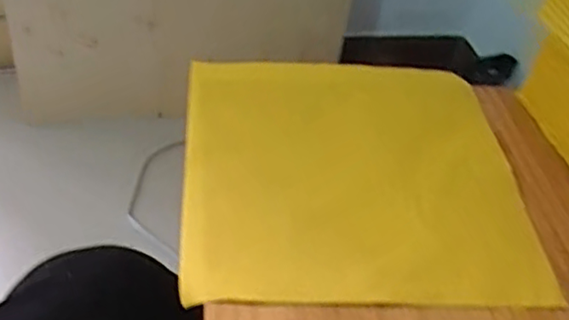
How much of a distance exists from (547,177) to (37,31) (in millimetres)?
899

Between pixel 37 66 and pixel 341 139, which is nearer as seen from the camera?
pixel 341 139

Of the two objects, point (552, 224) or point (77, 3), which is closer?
point (552, 224)

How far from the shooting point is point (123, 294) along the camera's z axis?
54.1 centimetres

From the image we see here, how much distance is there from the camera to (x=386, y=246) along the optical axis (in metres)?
0.52

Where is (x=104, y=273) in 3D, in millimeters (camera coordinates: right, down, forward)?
(-154, 97, 543)

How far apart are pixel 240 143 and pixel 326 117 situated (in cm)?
9.0

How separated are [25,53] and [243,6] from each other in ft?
1.38

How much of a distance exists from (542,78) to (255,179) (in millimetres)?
326

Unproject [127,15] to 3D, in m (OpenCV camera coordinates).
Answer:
(-0.290, -0.266, 1.162)

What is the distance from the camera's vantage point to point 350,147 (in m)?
0.59

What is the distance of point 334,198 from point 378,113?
11.6cm

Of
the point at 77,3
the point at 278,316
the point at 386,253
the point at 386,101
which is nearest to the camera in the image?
the point at 278,316

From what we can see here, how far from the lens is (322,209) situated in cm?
53.9

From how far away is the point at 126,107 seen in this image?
50.20 inches

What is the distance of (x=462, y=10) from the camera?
1398 mm

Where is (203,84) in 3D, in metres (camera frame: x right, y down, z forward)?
(-0.083, -0.077, 0.645)

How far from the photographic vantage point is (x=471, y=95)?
26.89 inches

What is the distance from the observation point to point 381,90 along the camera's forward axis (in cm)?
64.7

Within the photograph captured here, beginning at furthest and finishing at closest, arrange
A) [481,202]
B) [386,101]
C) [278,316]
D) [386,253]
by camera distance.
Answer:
[386,101]
[481,202]
[386,253]
[278,316]

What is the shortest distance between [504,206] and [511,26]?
970 millimetres

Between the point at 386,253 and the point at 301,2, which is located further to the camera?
the point at 301,2

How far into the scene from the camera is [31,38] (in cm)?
113.5
